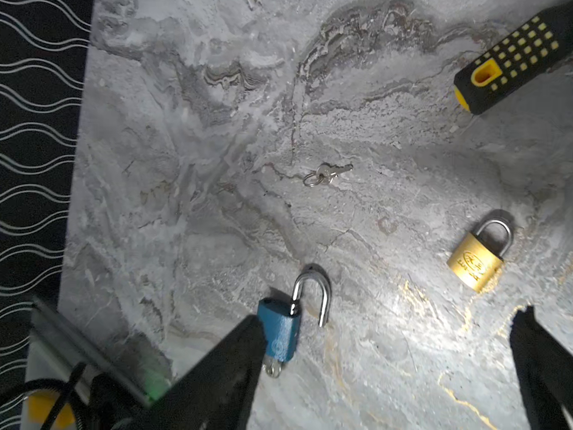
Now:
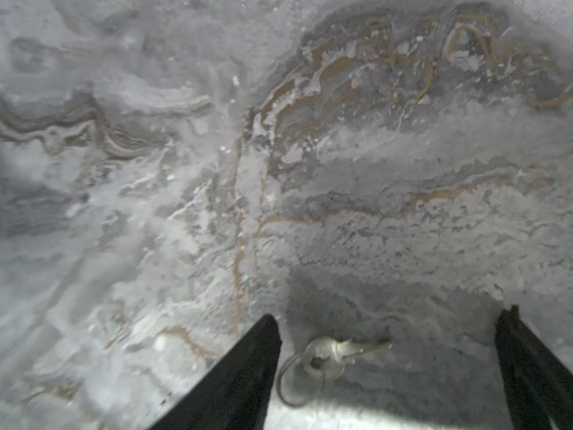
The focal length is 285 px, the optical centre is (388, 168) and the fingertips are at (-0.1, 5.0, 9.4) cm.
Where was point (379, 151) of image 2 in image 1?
[351, 79]
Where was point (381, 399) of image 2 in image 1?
[347, 194]
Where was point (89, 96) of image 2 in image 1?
[238, 62]
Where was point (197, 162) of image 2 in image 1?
[278, 89]
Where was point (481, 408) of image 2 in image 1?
[388, 199]
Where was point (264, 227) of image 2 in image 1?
[303, 118]
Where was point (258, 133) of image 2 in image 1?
[301, 74]
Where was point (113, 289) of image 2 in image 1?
[246, 147]
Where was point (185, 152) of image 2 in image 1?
[273, 85]
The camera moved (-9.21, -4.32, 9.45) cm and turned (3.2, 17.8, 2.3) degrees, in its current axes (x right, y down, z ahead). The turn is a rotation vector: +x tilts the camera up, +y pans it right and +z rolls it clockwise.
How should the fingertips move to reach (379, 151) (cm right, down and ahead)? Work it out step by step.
In image 1: (351, 79)
Lens distortion: small
Without the rotation = (351, 79) rotated by (-3.2, -17.8, -2.3) degrees = (252, 92)
Shift in x = 252 - 379 = -127 px
Pixels from centre = 252 - 388 = -136 px
Depth = (focal length * move right - pixels from centre * move ahead) / shift = (285 * (-9.21) - (-136) * 9.45) / (-127) = (-2624.85 - (-1285.2)) / (-127) = -1339.65 / (-127) = 10.5 cm
Right of the camera = (x - centre x) * depth / focal length = (379 - 388) * 10.5 / 285 = -0.3 cm
Down from the camera = (y - centre y) * depth / focal length = (151 - 168) * 10.5 / 285 = -0.6 cm
Offset = (right, down, depth) - fingertips = (-0.3, -0.6, 10.5) - (-0.1, 5.0, 9.4) = (-0.2, -5.6, 1.1) cm
Between the fingers? no
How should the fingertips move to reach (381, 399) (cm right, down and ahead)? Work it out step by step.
In image 1: (347, 194)
Lens distortion: small
Without the rotation = (347, 194) rotated by (-3.2, -17.8, -2.3) degrees = (250, 217)
Shift in y = 217 - 399 = -182 px
Pixels from centre = 217 - 168 = 49 px
Depth = (focal length * move down - pixels from centre * move ahead) / shift = (285 * (-4.32) - 49 * 9.45) / (-182) = (-1231.2 - 463.05) / (-182) = -1694.25 / (-182) = 9.3 cm
Right of the camera: about -0.2 cm
Down from the camera: about 7.1 cm
Offset = (right, down, depth) - fingertips = (-0.2, 7.1, 9.3) - (-0.1, 5.0, 9.4) = (-0.1, 2.1, -0.1) cm
Between the fingers? maybe
